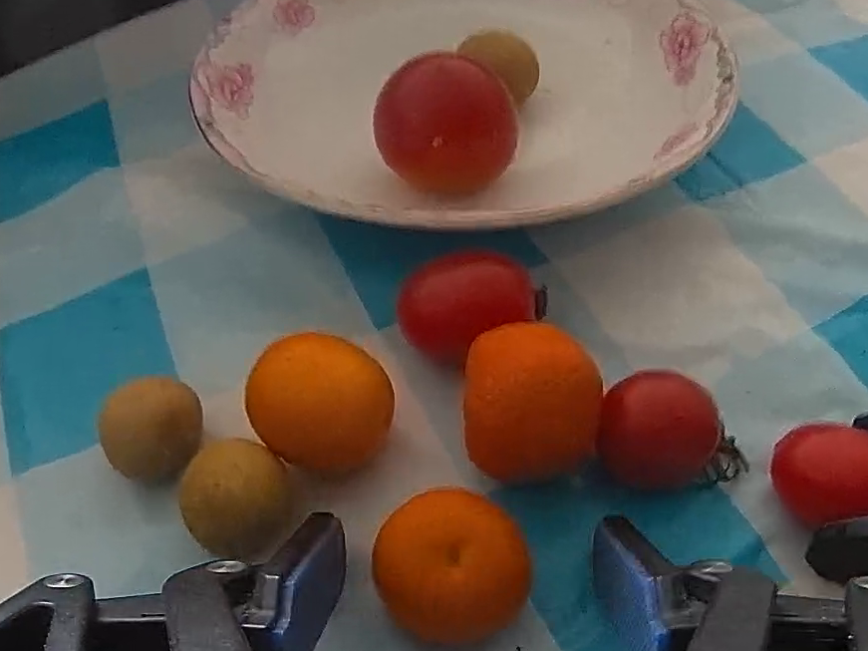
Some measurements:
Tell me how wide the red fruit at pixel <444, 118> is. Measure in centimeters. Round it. ~4 centimeters
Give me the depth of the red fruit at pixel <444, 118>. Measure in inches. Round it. ~8 inches
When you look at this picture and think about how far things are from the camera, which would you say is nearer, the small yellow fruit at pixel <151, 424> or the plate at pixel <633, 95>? the small yellow fruit
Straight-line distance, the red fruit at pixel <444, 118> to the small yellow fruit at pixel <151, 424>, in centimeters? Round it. ~11 centimeters
